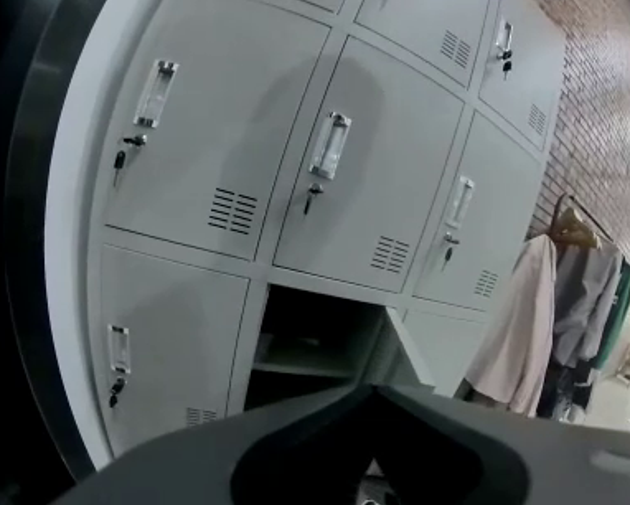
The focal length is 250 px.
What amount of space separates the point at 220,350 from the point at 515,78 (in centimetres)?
82.6

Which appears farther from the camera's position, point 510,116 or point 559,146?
point 559,146

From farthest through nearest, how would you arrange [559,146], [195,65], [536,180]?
[559,146] → [536,180] → [195,65]

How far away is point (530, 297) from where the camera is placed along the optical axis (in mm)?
770

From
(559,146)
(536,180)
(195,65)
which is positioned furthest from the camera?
(559,146)

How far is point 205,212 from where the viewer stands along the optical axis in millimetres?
375

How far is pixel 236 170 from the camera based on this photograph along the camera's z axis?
370 millimetres

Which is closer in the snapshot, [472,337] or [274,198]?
[274,198]

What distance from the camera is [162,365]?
408 mm

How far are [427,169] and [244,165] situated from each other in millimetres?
306

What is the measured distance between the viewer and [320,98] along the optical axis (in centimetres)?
35.7

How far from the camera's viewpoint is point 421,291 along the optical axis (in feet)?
1.569

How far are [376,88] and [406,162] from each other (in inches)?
5.21

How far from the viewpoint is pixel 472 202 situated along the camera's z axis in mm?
433

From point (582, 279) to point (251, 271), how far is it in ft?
5.286

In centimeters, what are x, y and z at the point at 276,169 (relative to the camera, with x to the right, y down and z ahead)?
(-6.1, -12.8, 38.0)

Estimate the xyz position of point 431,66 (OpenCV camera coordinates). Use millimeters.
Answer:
(194, -336, 360)

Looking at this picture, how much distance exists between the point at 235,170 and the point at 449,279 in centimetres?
46.2

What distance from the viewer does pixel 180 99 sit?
13.02 inches

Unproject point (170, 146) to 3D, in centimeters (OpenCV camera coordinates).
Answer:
(-21.7, -16.0, 34.2)

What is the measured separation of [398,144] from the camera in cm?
38.7

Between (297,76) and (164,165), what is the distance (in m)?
0.238
